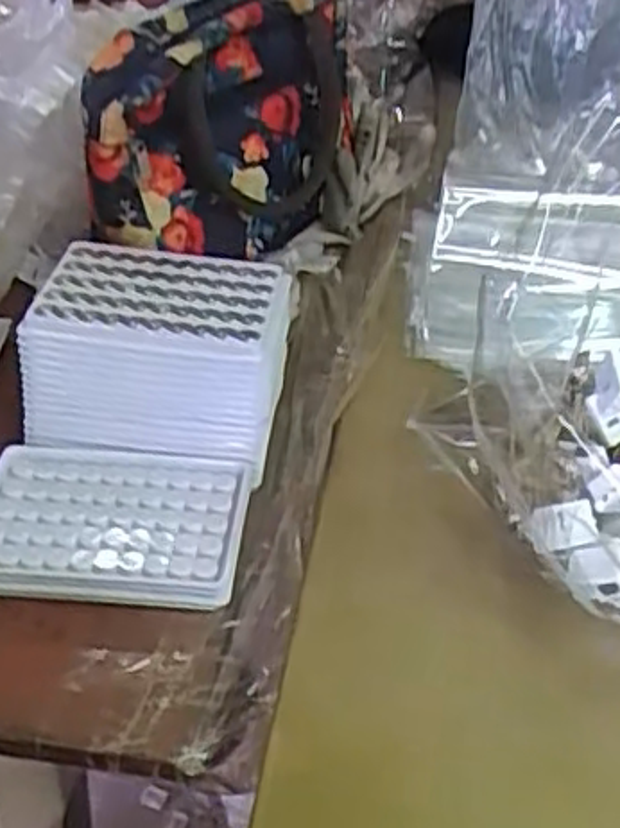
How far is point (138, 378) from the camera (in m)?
0.529
